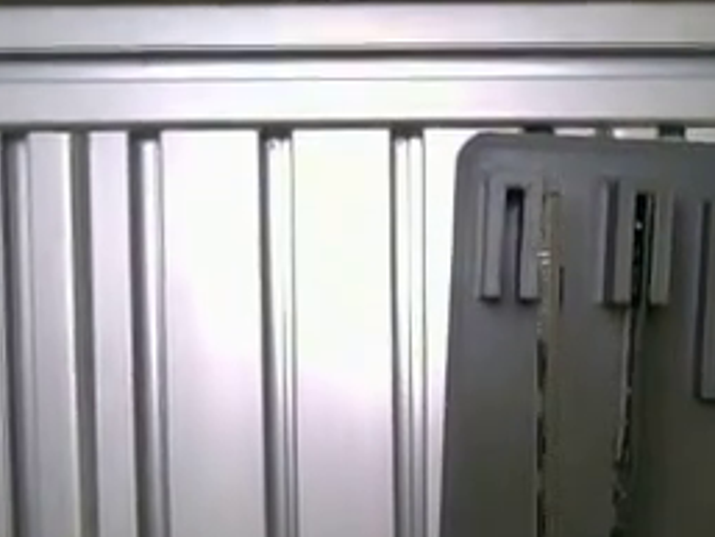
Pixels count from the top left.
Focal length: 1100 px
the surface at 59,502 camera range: 333 millimetres
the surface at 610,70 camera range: 331 millimetres
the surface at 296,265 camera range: 335 millimetres
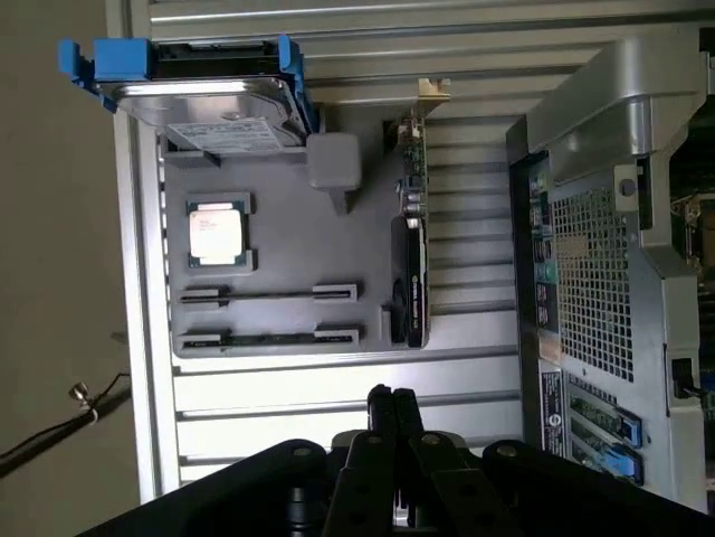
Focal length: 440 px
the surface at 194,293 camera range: 344 millimetres
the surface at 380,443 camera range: 105 millimetres
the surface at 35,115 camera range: 1276 millimetres
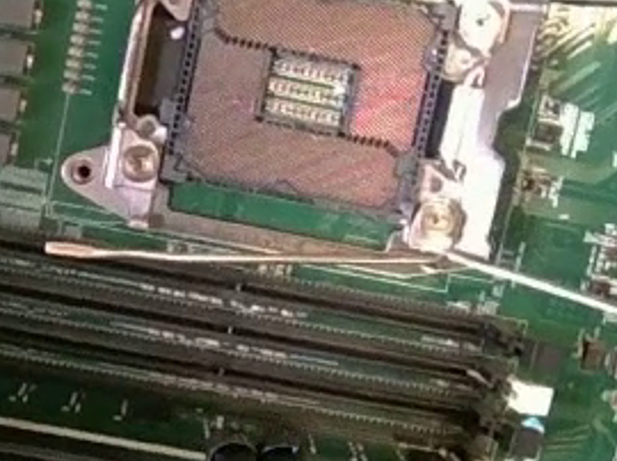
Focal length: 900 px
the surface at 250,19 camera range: 203 millimetres
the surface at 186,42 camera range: 200 millimetres
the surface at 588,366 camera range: 228 millimetres
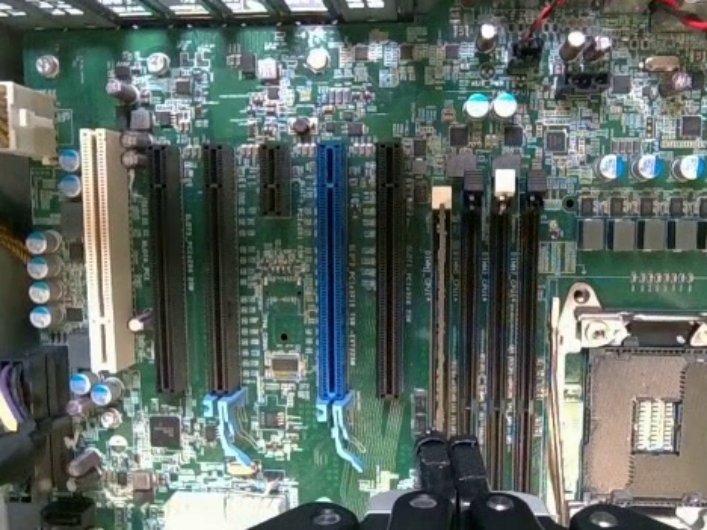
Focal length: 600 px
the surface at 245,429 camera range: 227 millimetres
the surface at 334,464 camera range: 223 millimetres
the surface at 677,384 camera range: 201 millimetres
